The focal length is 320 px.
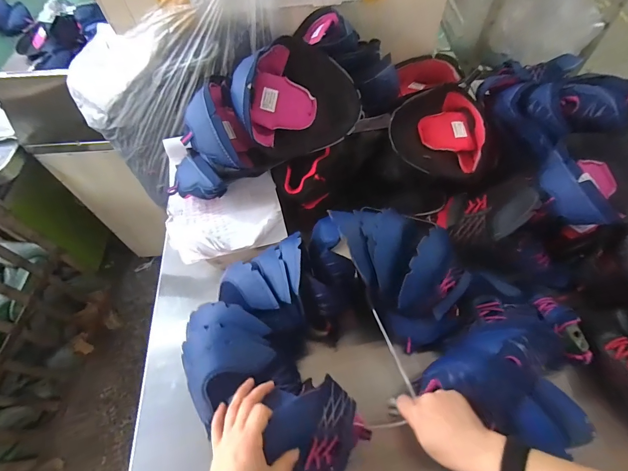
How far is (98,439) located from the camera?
1.183 metres

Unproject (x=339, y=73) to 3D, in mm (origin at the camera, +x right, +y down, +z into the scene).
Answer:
(43, -274, 543)

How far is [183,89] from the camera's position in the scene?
1.953 ft

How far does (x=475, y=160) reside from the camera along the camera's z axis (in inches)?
24.85

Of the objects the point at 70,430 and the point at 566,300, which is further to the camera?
the point at 70,430

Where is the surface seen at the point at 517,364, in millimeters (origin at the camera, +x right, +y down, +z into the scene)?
(261, 166, 413)

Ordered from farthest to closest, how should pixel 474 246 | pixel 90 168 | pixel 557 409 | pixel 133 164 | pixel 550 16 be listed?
pixel 90 168 > pixel 550 16 > pixel 133 164 > pixel 474 246 > pixel 557 409

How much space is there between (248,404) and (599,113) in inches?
28.78

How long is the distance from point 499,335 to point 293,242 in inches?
12.55

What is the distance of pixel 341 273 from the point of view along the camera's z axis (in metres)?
0.497

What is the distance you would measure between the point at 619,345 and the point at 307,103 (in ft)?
2.051

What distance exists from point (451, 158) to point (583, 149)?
0.711ft

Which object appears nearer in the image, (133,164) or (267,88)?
(267,88)

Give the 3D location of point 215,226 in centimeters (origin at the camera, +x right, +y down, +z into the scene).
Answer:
(-17.8, -1.6, 58.2)

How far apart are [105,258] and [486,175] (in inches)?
60.64

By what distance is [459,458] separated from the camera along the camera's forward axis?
0.348m

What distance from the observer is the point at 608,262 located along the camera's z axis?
1.766ft

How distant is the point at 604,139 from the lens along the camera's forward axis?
568 mm

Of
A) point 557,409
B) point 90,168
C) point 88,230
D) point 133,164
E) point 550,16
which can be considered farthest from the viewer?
point 88,230

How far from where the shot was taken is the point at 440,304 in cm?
49.1

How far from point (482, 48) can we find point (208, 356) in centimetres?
96.2

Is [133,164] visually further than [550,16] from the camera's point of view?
No

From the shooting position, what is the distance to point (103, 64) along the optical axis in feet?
2.087
